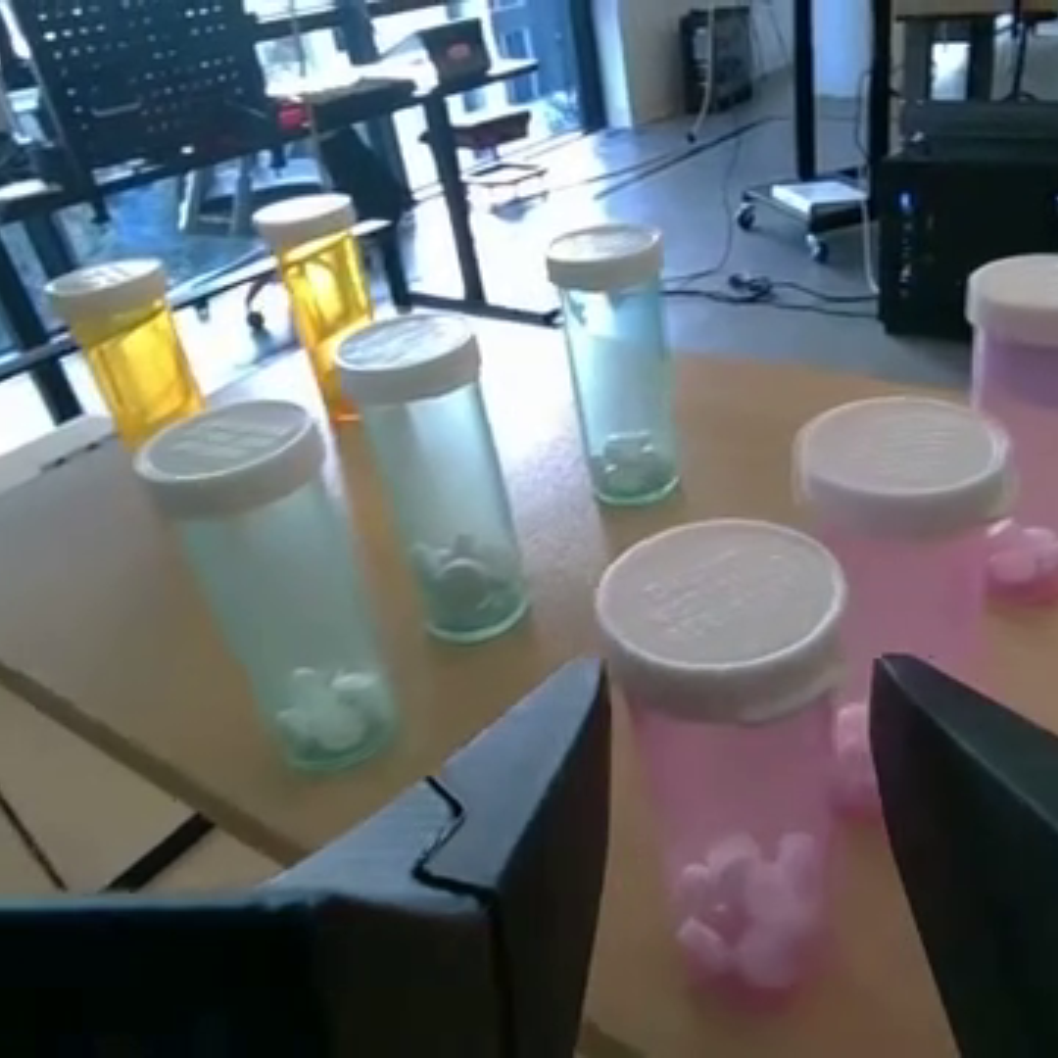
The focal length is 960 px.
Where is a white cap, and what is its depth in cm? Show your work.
Pixel: (721, 592)
Endpoints: (601, 623), (839, 623)
Apparent size = 839 - 601 = 238 px
Physical size ≈ 2.6 cm
Depth = focal length · physical size / apparent size = 960 · 2.6 / 238 = 10.5 cm
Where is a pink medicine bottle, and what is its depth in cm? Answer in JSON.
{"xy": [903, 456], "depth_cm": 11.5}
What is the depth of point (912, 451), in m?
0.116
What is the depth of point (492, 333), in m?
0.339
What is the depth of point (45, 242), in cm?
307.6
